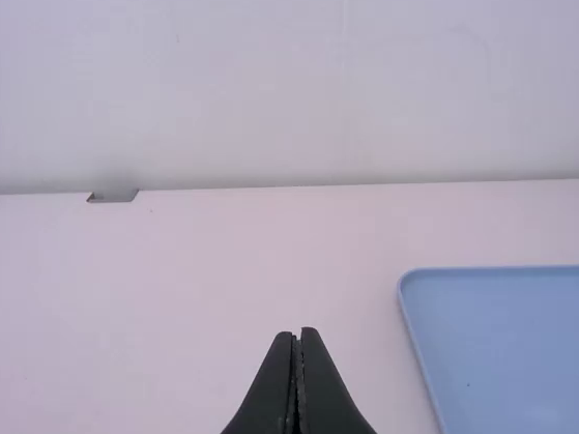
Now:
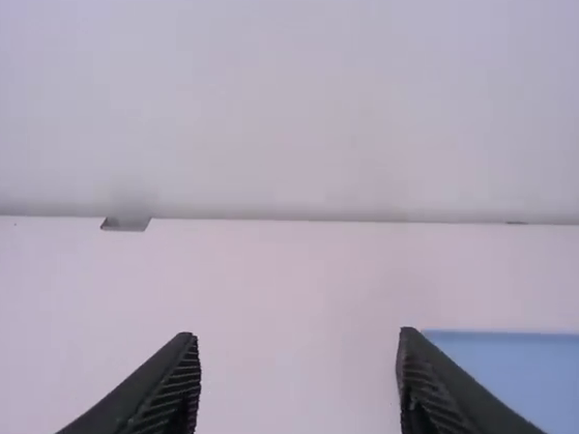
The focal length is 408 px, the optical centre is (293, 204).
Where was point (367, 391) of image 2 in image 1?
[364, 327]
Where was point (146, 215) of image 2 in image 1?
[133, 188]
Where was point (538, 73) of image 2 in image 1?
[516, 21]
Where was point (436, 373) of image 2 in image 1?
on the gripper
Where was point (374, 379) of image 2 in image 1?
[371, 317]
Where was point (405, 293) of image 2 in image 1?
[399, 242]
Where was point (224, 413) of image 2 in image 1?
[216, 354]
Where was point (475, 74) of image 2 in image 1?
[455, 25]
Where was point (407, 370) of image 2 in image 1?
on the gripper
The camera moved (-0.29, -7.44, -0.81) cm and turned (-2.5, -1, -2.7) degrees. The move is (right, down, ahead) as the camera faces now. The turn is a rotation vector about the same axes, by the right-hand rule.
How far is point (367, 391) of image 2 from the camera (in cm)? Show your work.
In image 1: (364, 327)
Lens distortion: small
Without the rotation = (364, 327) rotated by (2.5, 1, 2.7) degrees = (365, 311)
Parallax in y = 311 - 391 = -80 px
Pixels from centre = 311 - 204 = 107 px
Depth = (focal length * move down - pixels from centre * move ahead) / parallax = (408 * (-7.44) - 107 * (-0.81)) / (-80) = (-3035.52 - (-86.67)) / (-80) = -2948.85 / (-80) = 36.9 cm
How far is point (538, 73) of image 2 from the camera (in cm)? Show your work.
In image 1: (516, 21)
Lens distortion: small
Without the rotation = (516, 21) rotated by (2.5, 1, 2.7) degrees = (539, 9)
Parallax in y = 9 - 73 = -64 px
Pixels from centre = 9 - 204 = -195 px
Depth = (focal length * move down - pixels from centre * move ahead) / parallax = (408 * (-7.44) - (-195) * (-0.81)) / (-64) = (-3035.52 - 157.95) / (-64) = -3193.47 / (-64) = 49.9 cm
